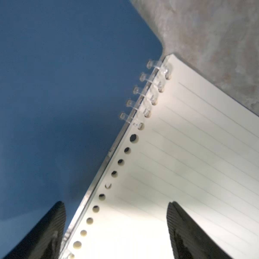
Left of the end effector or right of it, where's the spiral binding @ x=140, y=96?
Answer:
Right.
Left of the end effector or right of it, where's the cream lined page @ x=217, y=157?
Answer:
Right.
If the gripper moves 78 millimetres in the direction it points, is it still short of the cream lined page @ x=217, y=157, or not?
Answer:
No.
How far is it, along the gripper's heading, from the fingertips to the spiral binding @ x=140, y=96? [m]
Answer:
About 0.04 metres.
